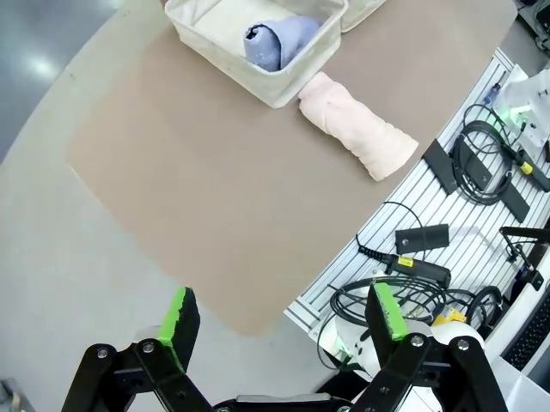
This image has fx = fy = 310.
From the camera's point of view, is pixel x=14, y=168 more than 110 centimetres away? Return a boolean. True
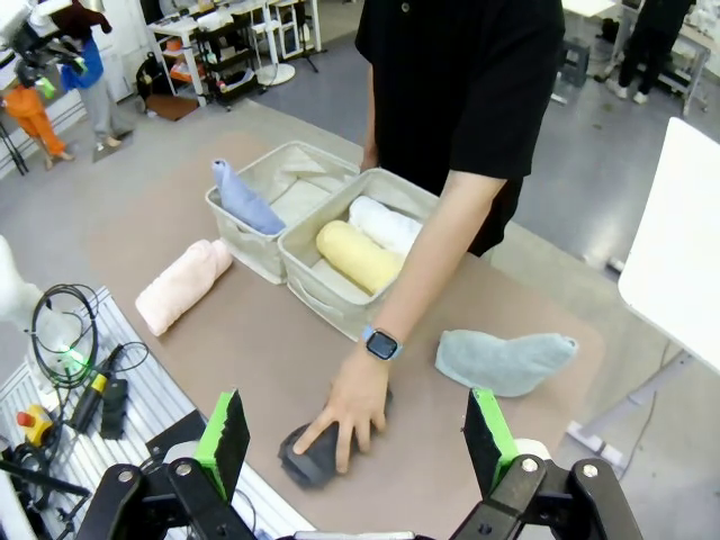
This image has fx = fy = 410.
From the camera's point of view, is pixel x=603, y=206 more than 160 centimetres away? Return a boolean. True
